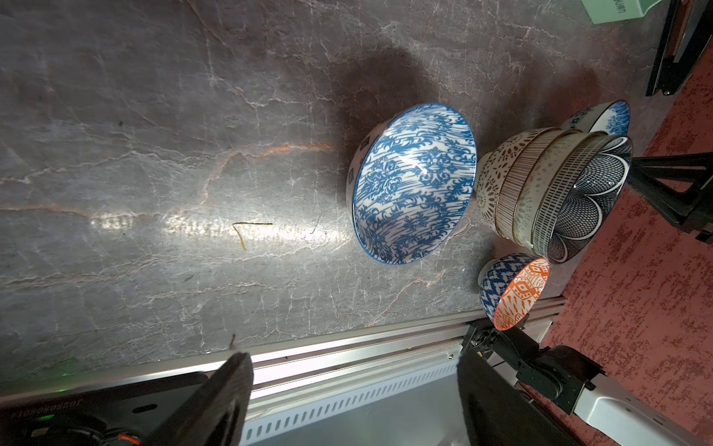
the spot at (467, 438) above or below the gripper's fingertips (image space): below
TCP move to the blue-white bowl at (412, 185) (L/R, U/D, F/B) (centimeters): 6 to the right; 1 up; 17 forward
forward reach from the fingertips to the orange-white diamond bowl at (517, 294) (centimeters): 25
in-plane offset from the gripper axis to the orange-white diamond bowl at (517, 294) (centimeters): 27 to the right; 20 down
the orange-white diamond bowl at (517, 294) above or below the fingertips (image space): above
